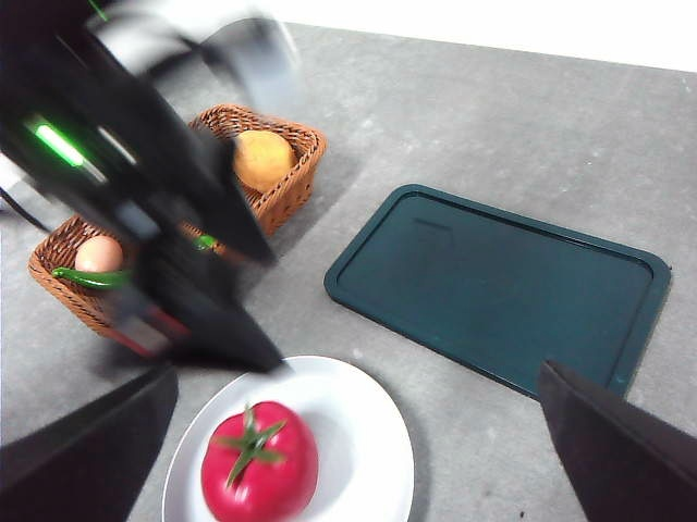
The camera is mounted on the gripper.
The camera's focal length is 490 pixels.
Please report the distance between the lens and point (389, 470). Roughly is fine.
35 cm
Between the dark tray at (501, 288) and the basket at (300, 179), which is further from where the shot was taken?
the basket
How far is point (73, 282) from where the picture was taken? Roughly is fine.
47 cm
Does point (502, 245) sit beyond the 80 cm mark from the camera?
nope
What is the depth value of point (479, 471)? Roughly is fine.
34 cm
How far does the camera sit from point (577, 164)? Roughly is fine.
50 cm
